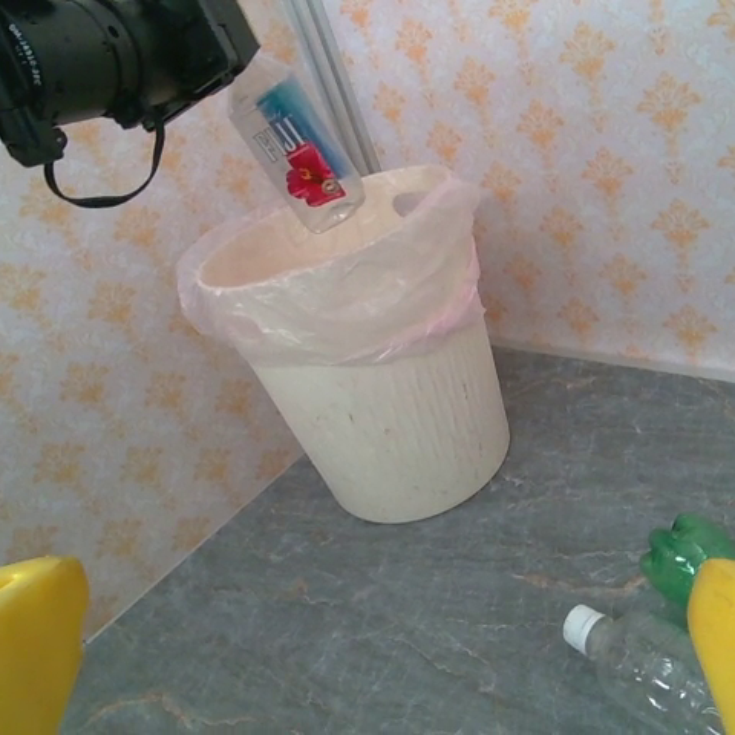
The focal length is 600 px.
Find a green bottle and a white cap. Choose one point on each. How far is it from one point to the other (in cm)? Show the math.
Green bottle: at (680, 550), depth ≈ 42.2 cm
White cap: at (582, 619), depth ≈ 42.2 cm
Offset across the image ≈ 8.5 cm
Depth offset = 42.2 − 42.2 = 0.0 cm
Total distance = √(offset across the image² + depth offset²) = √(8.5² + 0.0²) = 8.5 cm
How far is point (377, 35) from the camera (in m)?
0.746
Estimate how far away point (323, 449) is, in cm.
59.2
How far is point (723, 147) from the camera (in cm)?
55.3
